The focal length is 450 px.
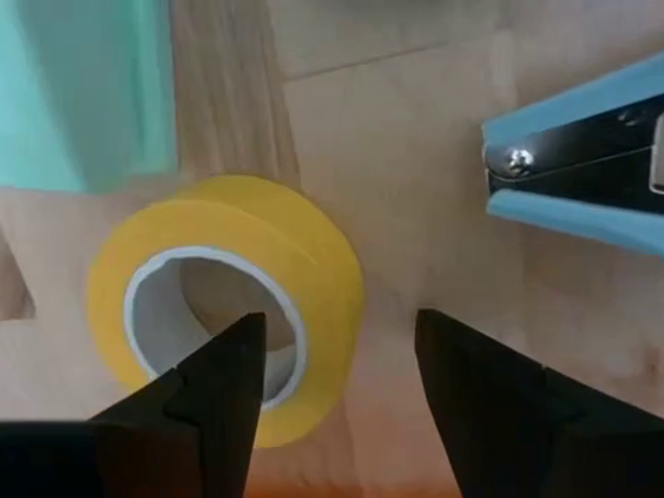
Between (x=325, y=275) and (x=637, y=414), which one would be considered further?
(x=325, y=275)

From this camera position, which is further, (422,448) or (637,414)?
(422,448)

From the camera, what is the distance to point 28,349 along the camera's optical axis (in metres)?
0.143

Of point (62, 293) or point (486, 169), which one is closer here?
point (486, 169)

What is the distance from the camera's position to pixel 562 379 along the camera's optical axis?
0.072 meters

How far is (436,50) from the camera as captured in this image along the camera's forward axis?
0.092 m

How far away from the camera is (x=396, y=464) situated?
5.23 inches

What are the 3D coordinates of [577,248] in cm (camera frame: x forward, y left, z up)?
(10.2, -5.3, 0.0)

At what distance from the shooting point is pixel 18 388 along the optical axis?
0.151 meters

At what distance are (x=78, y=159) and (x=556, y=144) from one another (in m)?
0.085

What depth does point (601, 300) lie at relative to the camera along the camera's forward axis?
0.105 metres

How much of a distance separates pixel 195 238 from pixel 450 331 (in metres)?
0.055

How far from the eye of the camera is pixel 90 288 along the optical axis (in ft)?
0.315

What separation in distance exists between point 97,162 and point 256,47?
0.042 meters

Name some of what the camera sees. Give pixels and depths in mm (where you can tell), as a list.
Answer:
- mint stapler (39, 83): 69 mm
- yellow tape roll (223, 323)
- blue staple remover (628, 145): 76 mm

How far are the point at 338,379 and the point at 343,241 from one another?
0.104 ft

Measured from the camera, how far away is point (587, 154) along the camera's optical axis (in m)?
0.079

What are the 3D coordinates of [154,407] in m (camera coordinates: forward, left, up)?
(0.059, 0.024, -0.022)
